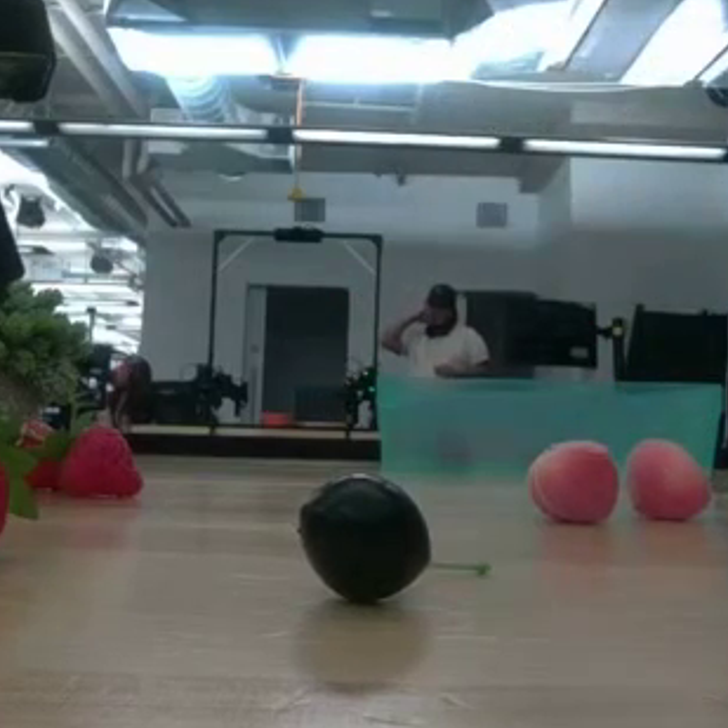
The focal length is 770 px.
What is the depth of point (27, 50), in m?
0.353
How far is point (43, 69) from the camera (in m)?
0.374
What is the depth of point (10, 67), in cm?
36.4
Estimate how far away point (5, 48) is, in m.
0.348
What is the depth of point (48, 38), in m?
0.362
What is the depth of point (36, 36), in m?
0.357
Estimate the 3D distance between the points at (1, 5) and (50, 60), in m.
0.030
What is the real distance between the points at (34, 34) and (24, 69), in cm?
2.0
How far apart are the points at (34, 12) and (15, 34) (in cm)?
1.6
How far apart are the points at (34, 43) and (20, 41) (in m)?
0.006
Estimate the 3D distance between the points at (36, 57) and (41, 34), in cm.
1.2
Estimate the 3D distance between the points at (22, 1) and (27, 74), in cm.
3.3
